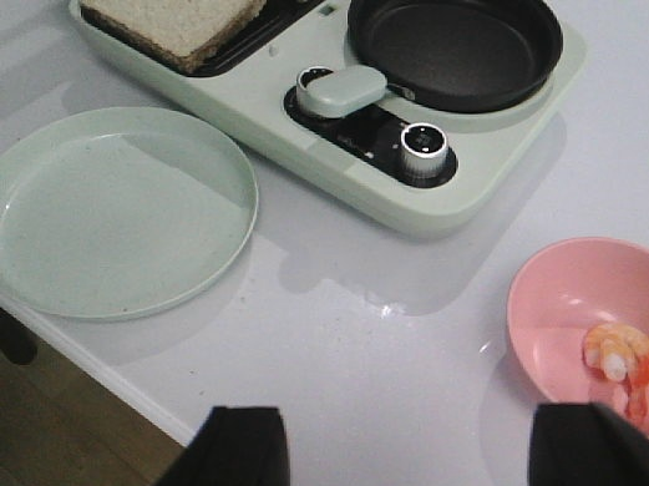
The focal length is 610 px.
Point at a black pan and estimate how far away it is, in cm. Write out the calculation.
Pixel: (452, 55)
Opposite edges: (358, 56), (558, 56)
Size in pixels = 558 − 358 = 200 px
Actual size ≈ 15.0 cm
Distance = focal length × actual size / size in pixels = 610 × 15.0 / 200 = 45.8 cm
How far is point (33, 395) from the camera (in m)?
1.160
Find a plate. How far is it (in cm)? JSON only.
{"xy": [128, 204], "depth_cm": 43.8}
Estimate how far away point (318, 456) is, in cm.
36.5
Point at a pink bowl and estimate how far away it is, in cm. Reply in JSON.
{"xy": [582, 283], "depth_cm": 40.9}
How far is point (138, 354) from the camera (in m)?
0.386
